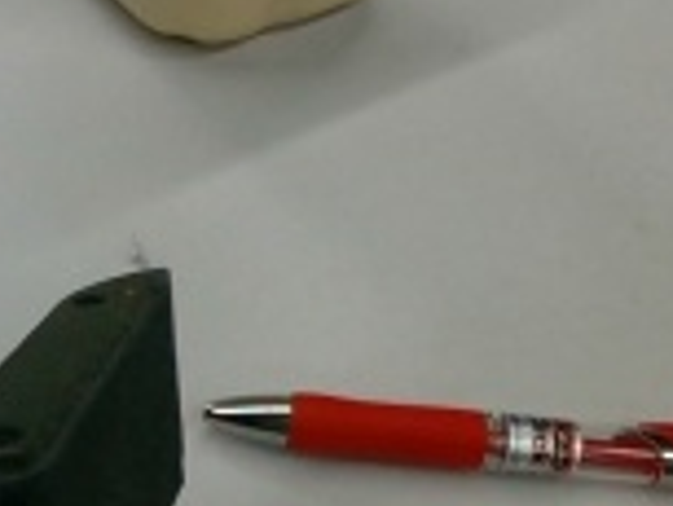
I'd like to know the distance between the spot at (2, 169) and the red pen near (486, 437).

Straight line: 12.3 cm.

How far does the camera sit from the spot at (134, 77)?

Its depth is about 24.9 cm.

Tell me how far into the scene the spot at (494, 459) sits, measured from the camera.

The depth is 18.6 cm.

